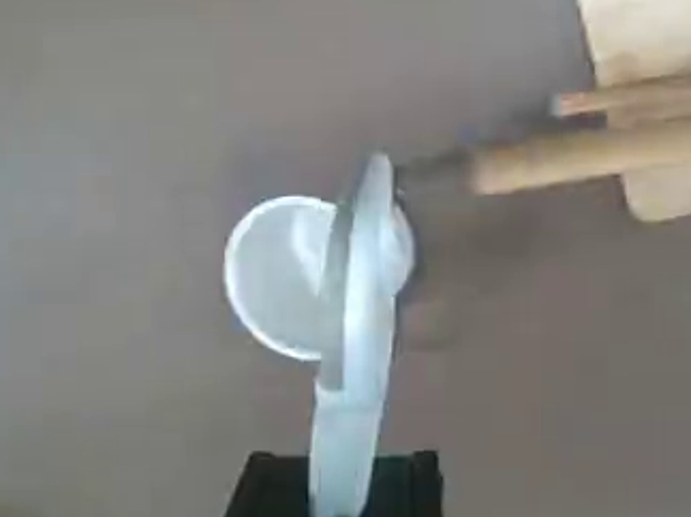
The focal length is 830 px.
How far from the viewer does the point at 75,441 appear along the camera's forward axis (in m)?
0.669

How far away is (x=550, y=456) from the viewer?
1.752 ft

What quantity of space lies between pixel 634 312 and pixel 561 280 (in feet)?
0.155

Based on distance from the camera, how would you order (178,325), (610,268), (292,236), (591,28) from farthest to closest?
(178,325), (292,236), (610,268), (591,28)

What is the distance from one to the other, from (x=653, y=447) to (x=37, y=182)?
18.32 inches

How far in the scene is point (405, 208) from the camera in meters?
0.526

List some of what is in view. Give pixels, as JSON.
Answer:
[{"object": "black edged scissors", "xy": [349, 336]}]

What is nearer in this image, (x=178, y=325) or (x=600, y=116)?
(x=600, y=116)

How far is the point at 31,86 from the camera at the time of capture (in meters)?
0.599

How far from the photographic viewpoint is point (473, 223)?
512 mm

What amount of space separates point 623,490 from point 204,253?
12.65 inches

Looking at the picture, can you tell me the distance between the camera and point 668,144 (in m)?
0.157

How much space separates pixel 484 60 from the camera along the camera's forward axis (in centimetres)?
48.5

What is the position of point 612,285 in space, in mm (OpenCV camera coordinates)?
(162, 16, 492)

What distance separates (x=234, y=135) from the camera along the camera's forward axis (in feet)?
1.816

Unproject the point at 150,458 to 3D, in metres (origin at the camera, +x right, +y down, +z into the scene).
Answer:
(-0.148, 0.153, 0.647)

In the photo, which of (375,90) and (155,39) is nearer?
(375,90)

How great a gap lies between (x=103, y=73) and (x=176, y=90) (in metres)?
0.057
